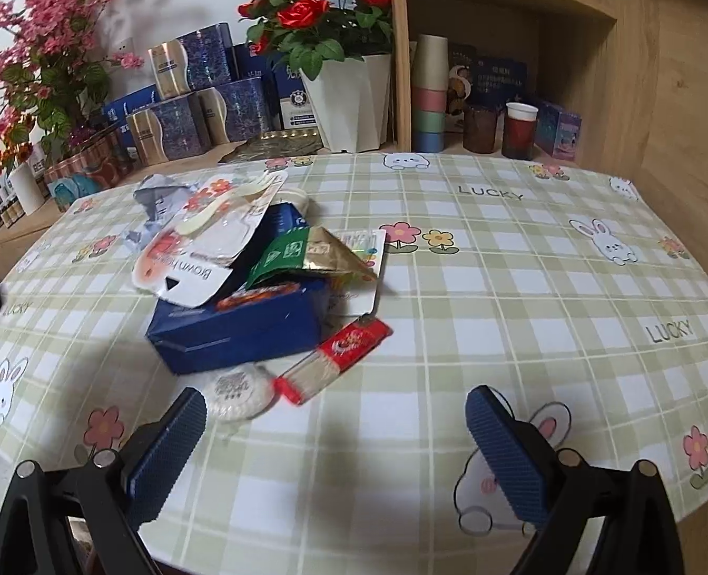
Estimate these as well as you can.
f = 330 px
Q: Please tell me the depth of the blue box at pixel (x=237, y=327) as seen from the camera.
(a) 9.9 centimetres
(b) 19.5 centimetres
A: b
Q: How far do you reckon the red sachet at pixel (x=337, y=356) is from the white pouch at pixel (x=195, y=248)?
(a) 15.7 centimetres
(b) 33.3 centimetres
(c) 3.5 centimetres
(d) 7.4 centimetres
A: a
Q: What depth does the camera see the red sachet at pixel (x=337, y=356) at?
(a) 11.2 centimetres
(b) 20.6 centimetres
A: b
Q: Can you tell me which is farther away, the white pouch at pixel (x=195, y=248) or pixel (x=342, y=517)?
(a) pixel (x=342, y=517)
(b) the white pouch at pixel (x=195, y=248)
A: b
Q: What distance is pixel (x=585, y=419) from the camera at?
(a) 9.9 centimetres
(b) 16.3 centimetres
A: b
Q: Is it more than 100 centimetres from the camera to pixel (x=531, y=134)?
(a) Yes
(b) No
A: b
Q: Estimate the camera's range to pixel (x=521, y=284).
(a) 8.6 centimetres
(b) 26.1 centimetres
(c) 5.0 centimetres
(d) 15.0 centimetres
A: b
